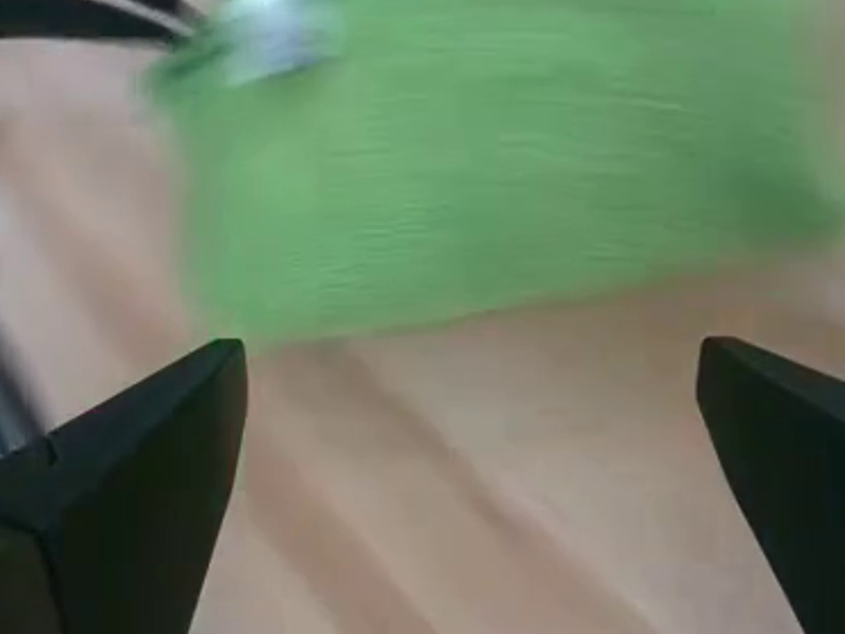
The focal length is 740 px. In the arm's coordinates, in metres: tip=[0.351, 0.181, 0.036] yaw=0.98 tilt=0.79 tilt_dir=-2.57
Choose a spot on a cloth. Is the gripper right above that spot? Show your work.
Cloth: at (519, 135)
Going straight down, the gripper lands at: (642, 322)
Offset right in the picture ≈ -0.026 m
Offset up in the picture ≈ 0.038 m
Picture right, in the arm's axes = (cos(yaw), sin(yaw)) = (cos(0.98), sin(0.98)) = (0.557, 0.830)
Picture up, in the arm's axes = (-sin(yaw), cos(yaw)) = (-0.830, 0.557)
Move = offset right × picture right + offset up × picture up = -0.026 × (0.557, 0.830) + 0.038 × (-0.830, 0.557) = (-0.046, 0.000) m
Target = tip + move = (0.351, 0.181) + (-0.046, 0.000) = (0.305, 0.181) m
Length of the move = √((-0.046)² + 0.000²) = 0.046 m
Lined up (within 0.02 m)? 0.046 ≥ 0.02, so no
